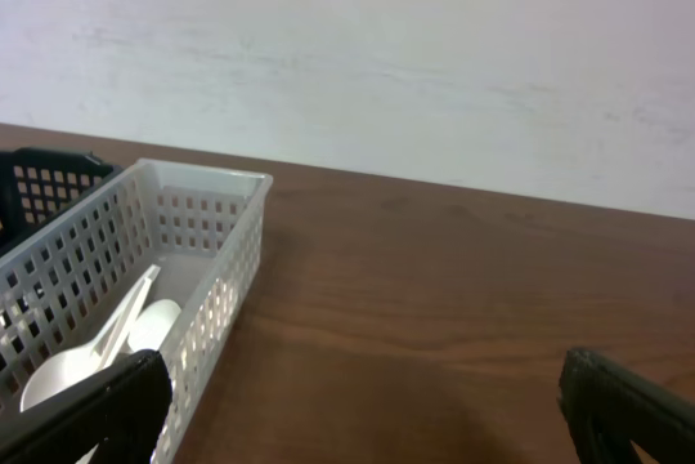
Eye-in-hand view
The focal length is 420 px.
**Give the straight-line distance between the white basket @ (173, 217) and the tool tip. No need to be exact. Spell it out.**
thirty-four centimetres

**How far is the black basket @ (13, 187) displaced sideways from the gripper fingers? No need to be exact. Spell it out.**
left by thirty centimetres

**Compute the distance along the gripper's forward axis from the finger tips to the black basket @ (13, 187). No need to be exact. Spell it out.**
twenty-seven centimetres

